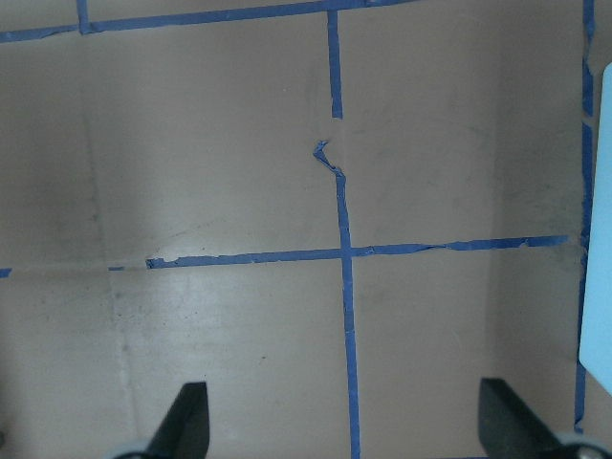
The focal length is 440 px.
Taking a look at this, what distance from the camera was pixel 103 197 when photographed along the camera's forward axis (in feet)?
1.50

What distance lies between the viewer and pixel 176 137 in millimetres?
442

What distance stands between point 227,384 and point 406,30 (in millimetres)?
408

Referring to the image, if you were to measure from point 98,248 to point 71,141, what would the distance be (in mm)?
113

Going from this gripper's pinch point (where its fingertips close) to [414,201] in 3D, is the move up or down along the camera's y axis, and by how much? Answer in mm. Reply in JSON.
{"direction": "up", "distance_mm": 85}

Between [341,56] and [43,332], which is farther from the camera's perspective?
[43,332]

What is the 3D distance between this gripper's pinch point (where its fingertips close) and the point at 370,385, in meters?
0.34

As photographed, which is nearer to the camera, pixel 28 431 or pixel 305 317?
pixel 305 317

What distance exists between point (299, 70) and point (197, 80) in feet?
0.33

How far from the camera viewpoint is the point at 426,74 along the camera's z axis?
42.0 cm

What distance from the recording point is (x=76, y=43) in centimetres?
43.2

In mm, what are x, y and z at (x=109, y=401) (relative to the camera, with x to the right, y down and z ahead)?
(-227, 196, 496)

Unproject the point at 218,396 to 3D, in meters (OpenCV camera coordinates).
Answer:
(-0.103, 0.187, 0.487)

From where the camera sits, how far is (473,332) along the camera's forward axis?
0.46 metres

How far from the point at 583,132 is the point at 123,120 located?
1.472 feet

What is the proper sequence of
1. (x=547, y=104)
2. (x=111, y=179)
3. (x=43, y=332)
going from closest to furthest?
1. (x=547, y=104)
2. (x=111, y=179)
3. (x=43, y=332)

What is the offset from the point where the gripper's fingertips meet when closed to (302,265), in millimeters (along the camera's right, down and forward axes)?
(-20, -20, 298)

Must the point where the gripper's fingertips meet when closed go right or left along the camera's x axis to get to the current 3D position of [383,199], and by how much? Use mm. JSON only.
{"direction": "right", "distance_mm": 61}

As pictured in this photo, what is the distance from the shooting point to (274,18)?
1.372 feet

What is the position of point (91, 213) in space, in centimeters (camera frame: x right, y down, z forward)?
(-23.0, -1.3, 46.0)

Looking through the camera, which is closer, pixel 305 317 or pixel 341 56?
pixel 341 56

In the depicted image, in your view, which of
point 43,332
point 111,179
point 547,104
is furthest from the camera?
point 43,332

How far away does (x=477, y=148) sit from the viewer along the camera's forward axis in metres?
0.43

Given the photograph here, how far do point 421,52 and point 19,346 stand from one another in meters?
0.53

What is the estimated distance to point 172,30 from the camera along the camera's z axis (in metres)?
0.42

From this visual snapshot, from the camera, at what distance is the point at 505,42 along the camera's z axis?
411 millimetres

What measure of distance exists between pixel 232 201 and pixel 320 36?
0.593ft
